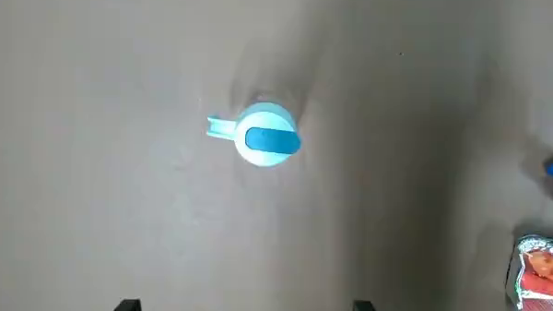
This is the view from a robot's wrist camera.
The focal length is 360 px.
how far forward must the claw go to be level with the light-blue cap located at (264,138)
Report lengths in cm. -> Something like 20.5cm.
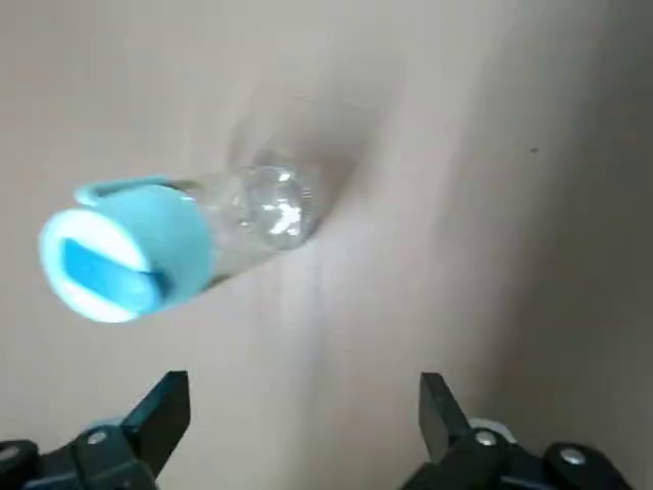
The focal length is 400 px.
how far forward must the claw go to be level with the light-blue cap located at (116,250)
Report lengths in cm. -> Something like 2.3cm.
